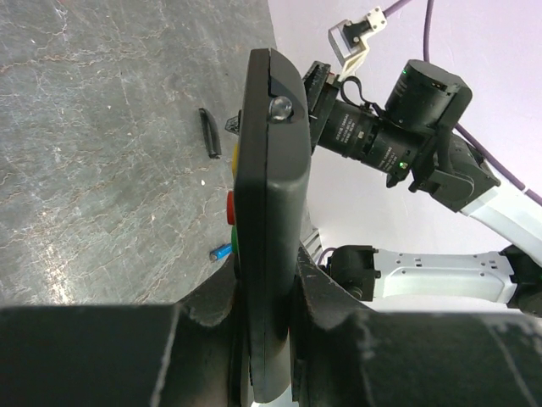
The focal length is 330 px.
> The surface at (53, 52) is it farther from camera than the surface at (462, 269)?
no
> Not the pixel distance, the real one: how far is the surface at (390, 76) from the surface at (251, 211) in cm? Roughly is fine.
79 centimeters
> distance the surface at (462, 269) and the surface at (500, 105)
(in cm) Roughly is fine.
43 centimeters
